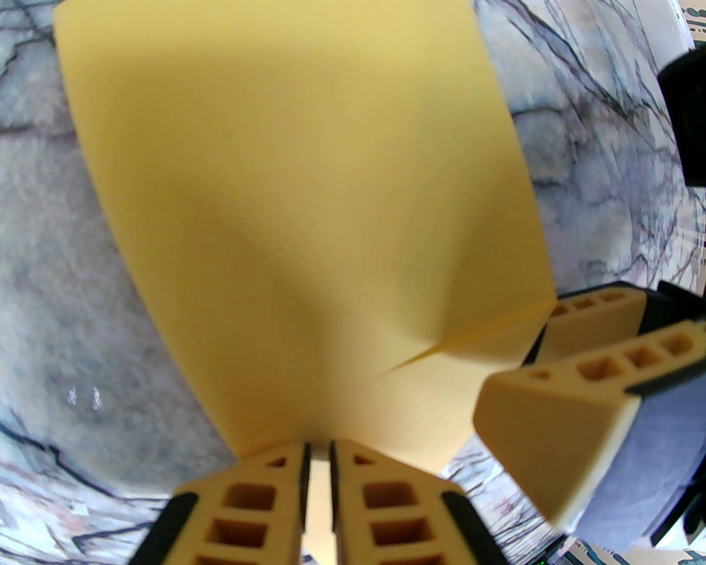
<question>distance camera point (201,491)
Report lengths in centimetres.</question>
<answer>Estimated at 6.1 cm.</answer>
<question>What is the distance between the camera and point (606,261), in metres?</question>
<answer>Approximately 0.129 m.</answer>
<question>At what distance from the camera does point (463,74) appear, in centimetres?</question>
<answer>7.7 cm or so.</answer>
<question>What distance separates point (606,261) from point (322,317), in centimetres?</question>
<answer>I'd say 14.2 cm.</answer>
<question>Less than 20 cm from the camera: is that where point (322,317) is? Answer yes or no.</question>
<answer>Yes</answer>
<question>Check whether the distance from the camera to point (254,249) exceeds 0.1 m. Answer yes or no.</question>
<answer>No</answer>
